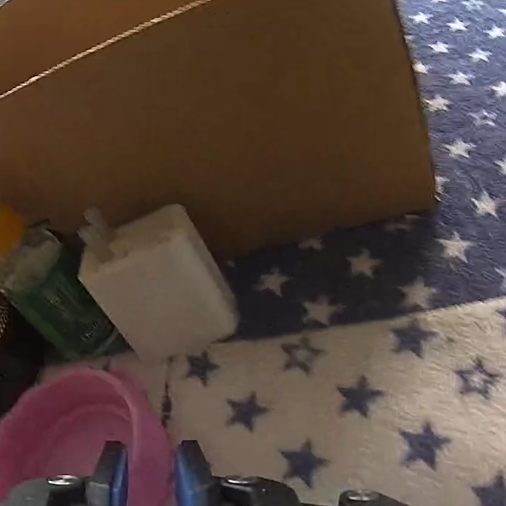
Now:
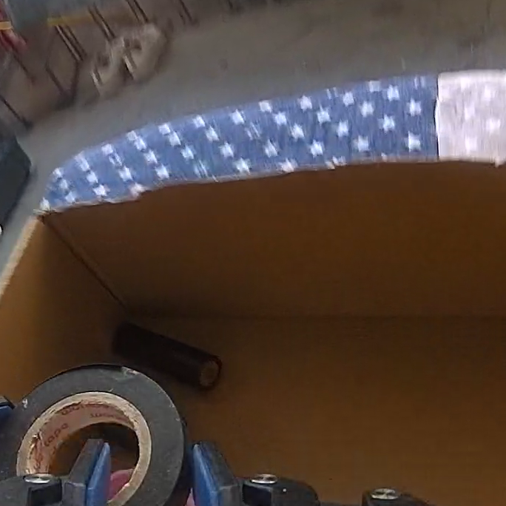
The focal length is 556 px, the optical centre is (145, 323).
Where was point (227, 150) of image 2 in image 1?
hidden
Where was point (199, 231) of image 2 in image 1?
[38, 22]
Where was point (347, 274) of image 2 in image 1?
[145, 23]
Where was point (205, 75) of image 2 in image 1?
hidden
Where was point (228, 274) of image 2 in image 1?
[65, 56]
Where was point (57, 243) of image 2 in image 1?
out of view
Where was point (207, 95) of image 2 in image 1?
hidden
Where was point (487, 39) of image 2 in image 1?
hidden
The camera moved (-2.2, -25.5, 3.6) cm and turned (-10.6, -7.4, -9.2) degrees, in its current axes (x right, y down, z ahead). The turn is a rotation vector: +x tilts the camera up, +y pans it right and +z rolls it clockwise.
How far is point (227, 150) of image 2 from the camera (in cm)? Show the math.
Match in image 1: hidden, so can't triangulate
Depth: about 47.0 cm
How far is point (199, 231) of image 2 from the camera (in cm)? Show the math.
Match in image 1: (38, 22)
Lens distortion: too large to triangulate
Depth: about 29.7 cm
